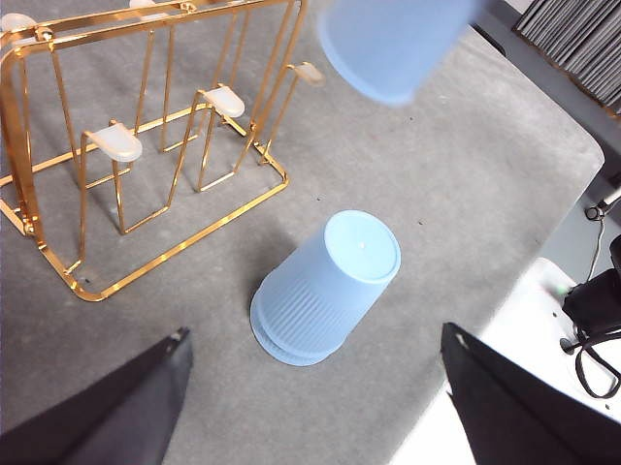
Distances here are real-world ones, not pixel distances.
Prompt: How long would a straight line from the point at (233, 267) to the point at (117, 27) be? Roughly is fine.
Response: 211mm

Prompt: Measure how far the point at (189, 312) and the point at (475, 400) are from each other. Roughly is fine.
Response: 292mm

Prompt: How far does the camera sit from the point at (304, 360)? Roughly is fine.
Response: 361mm

Prompt: Give an estimate of the distance between the point at (266, 269) and the point at (304, 360). Roughly is fine.
Response: 91mm

